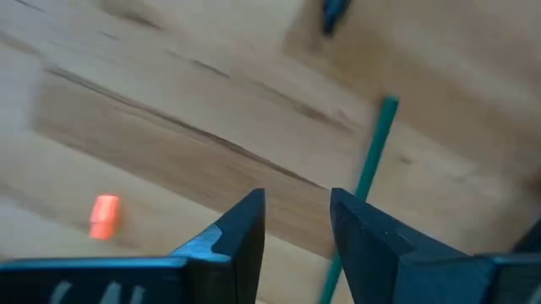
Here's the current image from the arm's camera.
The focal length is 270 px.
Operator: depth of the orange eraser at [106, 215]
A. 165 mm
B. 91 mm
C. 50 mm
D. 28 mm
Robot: A
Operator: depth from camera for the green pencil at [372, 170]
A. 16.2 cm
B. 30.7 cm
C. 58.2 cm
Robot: A
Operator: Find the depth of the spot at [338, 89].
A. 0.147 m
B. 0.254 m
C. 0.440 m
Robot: A
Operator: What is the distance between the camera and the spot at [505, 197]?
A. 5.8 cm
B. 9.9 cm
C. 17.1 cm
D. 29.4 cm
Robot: C
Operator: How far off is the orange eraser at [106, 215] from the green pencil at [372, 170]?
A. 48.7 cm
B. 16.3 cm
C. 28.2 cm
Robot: B
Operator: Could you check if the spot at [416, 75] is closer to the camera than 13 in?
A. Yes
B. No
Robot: A
